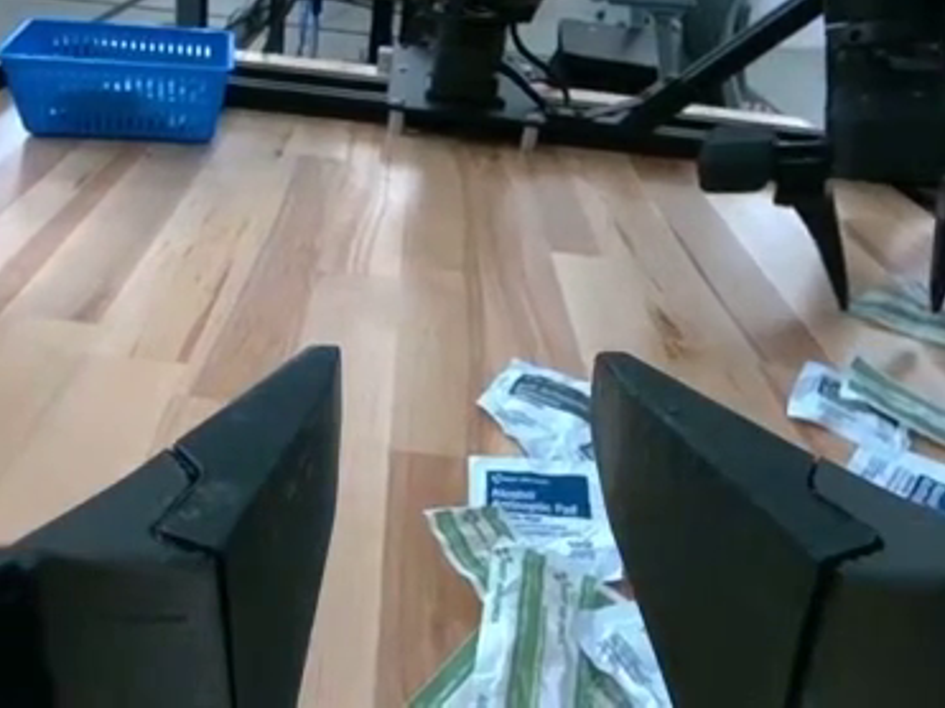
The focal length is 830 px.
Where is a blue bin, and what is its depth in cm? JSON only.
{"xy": [108, 80], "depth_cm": 55.6}
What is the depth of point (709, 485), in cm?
7.5
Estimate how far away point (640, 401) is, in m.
0.090
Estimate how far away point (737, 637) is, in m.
0.072
